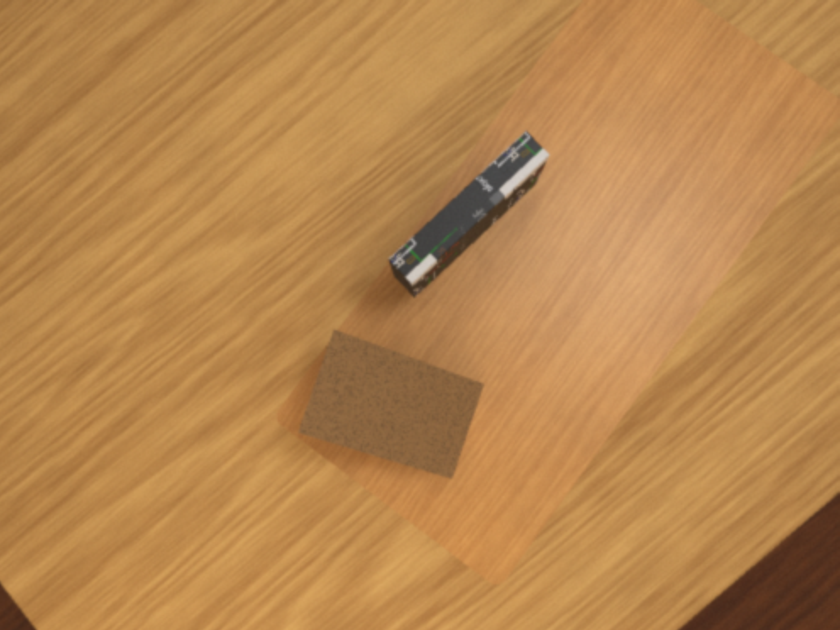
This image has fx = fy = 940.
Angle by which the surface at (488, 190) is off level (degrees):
0
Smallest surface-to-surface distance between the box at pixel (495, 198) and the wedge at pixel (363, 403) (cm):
6.0
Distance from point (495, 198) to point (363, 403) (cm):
22.7
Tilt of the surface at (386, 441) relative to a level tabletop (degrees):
31
